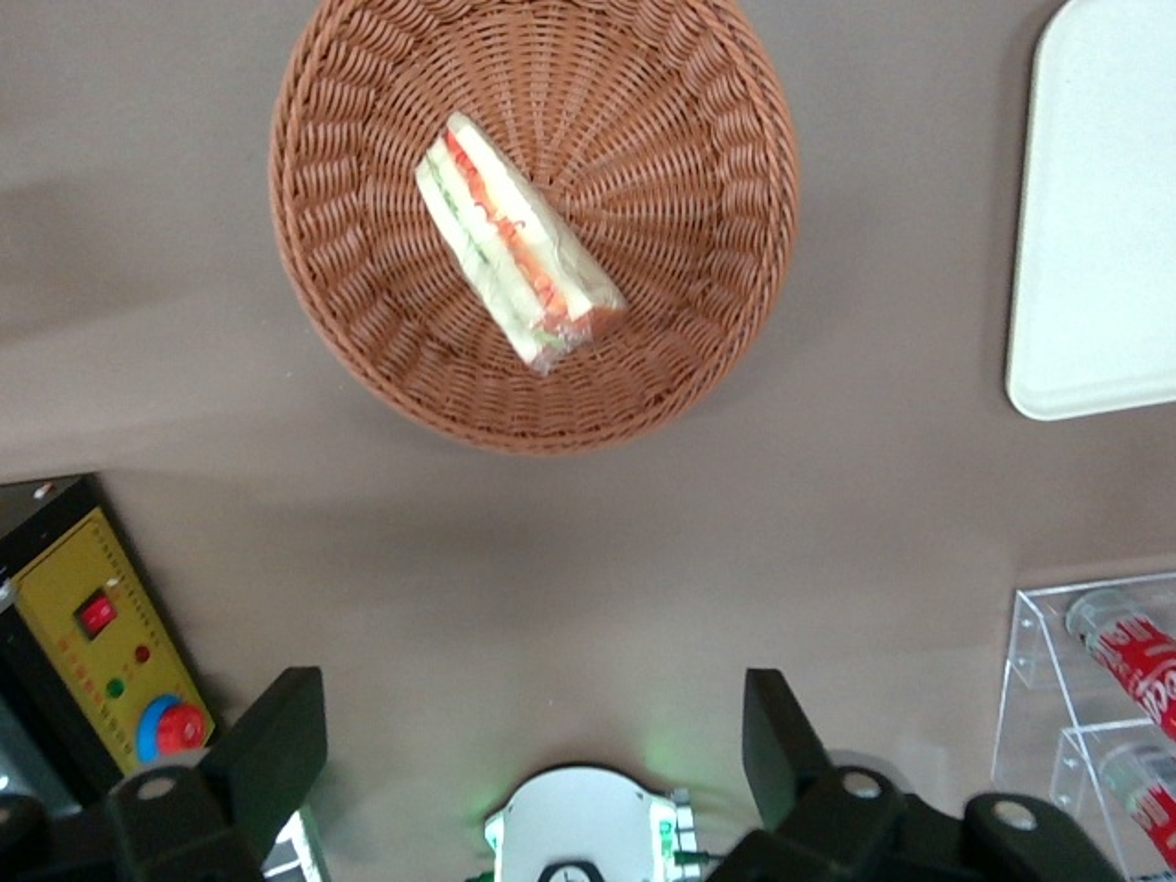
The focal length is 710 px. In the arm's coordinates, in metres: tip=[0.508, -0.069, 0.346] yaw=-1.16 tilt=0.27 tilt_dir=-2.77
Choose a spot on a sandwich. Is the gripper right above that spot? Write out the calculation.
Sandwich: pixel (544, 289)
Where the gripper would land: (576, 311)
Gap right in the picture ≈ -0.012 m
Gap up in the picture ≈ 0.039 m
Picture right, in the arm's axes = (cos(yaw), sin(yaw)) = (cos(-1.16), sin(-1.16)) = (0.399, -0.917)
Picture up, in the arm's axes = (-sin(yaw), cos(yaw)) = (0.917, 0.399)
Move = gap right × picture right + gap up × picture up = -0.012 × (0.399, -0.917) + 0.039 × (0.917, 0.399) = (0.031, 0.027) m
New position = tip + move = (0.508, -0.069) + (0.031, 0.027) = (0.539, -0.042) m
Length of the move = √(0.031² + 0.027²) = 0.041 m
Lined up (within 0.02 m)? 0.041 ≥ 0.02, so no
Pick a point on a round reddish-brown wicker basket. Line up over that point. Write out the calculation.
Round reddish-brown wicker basket: pixel (644, 111)
Where the gripper would land: (576, 311)
Gap right in the picture ≈ 0.042 m
Gap up in the picture ≈ 0.121 m
Picture right, in the arm's axes = (cos(yaw), sin(yaw)) = (cos(-1.16), sin(-1.16)) = (0.399, -0.917)
Picture up, in the arm's axes = (-sin(yaw), cos(yaw)) = (0.917, 0.399)
Move = gap right × picture right + gap up × picture up = 0.042 × (0.399, -0.917) + 0.121 × (0.917, 0.399) = (0.128, 0.010) m
New position = tip + move = (0.508, -0.069) + (0.128, 0.010) = (0.636, -0.059) m
Length of the move = √(0.128² + 0.010²) = 0.128 m
Lined up to begin with (within 0.02 m)? 0.128 ≥ 0.02, so no
